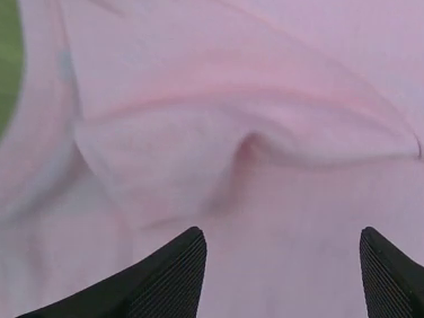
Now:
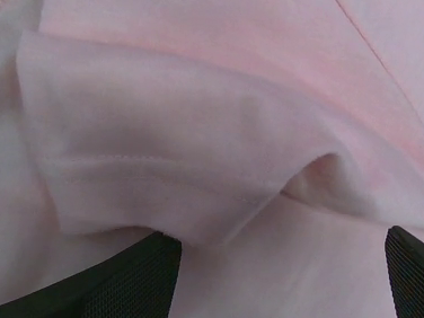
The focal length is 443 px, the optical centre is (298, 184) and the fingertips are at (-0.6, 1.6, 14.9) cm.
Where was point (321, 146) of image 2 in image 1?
[242, 130]
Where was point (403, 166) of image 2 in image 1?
[339, 118]
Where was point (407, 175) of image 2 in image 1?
[344, 123]
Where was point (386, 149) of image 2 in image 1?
[320, 111]
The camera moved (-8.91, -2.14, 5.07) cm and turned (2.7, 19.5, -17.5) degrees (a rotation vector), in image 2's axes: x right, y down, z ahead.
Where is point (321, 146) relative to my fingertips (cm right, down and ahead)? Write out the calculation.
Match in image 1: (242, 130)
Lens distortion: small
With the camera's turn undone = (242, 130) rotated by (-2.7, -19.5, 17.5) degrees = (97, 106)
Disparity in x = 97 - 321 = -224 px
Pixels from centre = 97 - 298 = -201 px
Depth = (focal length * move right - pixels from centre * move ahead) / disparity = (443 * (-8.91) - (-201) * 5.07) / (-224) = (-3947.13 - (-1019.07)) / (-224) = -2928.06 / (-224) = 13.1 cm
Right of the camera = (x - centre x) * depth / focal length = (321 - 298) * 13.1 / 443 = 0.7 cm
Down from the camera = (y - centre y) * depth / focal length = (146 - 184) * 13.1 / 443 = -1.1 cm
From the fingertips = (right, down, depth) - fingertips = (0.7, -1.1, 13.1) - (-0.6, 1.6, 14.9) = (1.3, -2.7, -1.8) cm
If I closed now, would that point be between the fingertips? no
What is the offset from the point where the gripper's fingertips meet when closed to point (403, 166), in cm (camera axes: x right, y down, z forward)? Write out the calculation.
Match in image 1: (339, 118)
Lens distortion: small
With the camera's turn undone = (339, 118) rotated by (-2.7, -19.5, 17.5) degrees = (204, 130)
Disparity in x = 204 - 403 = -199 px
Pixels from centre = 204 - 298 = -94 px
Depth = (focal length * move right - pixels from centre * move ahead) / disparity = (443 * (-8.91) - (-94) * 5.07) / (-199) = (-3947.13 - (-476.58)) / (-199) = -3470.55 / (-199) = 17.4 cm
Right of the camera = (x - centre x) * depth / focal length = (403 - 298) * 17.4 / 443 = 4.1 cm
Down from the camera = (y - centre y) * depth / focal length = (166 - 184) * 17.4 / 443 = -0.7 cm
From the fingertips = (right, down, depth) - fingertips = (4.1, -0.7, 17.4) - (-0.6, 1.6, 14.9) = (4.7, -2.3, 2.5) cm
If I closed now, would that point be between the fingertips? no
